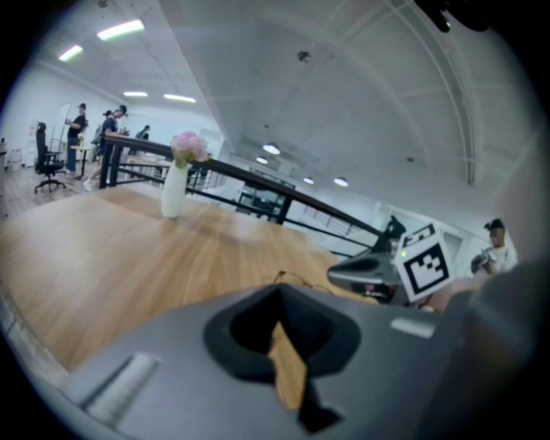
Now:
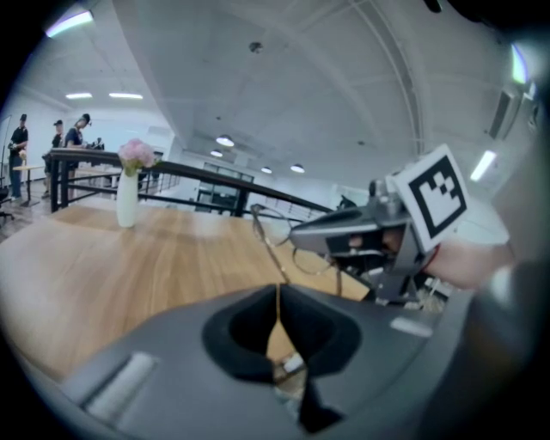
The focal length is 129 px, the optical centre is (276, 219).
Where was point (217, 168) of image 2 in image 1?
[262, 173]
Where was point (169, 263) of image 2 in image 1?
[208, 264]
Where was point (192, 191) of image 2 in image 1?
[235, 192]
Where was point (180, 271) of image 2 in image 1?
[218, 275]
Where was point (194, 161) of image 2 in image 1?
[241, 164]
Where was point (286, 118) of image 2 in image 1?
[333, 129]
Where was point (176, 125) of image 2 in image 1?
[226, 128]
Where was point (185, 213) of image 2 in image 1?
[229, 213]
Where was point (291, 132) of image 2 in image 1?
[338, 144]
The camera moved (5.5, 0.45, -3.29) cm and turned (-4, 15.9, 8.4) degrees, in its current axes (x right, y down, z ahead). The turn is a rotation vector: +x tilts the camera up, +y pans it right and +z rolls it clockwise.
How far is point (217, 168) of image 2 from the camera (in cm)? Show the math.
In image 1: (262, 173)
Lens distortion: too large to triangulate
Estimated depth ≈ 601.9 cm
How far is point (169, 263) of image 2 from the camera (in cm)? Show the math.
In image 1: (208, 264)
Lens distortion: too large to triangulate
Estimated depth ≈ 25.9 cm
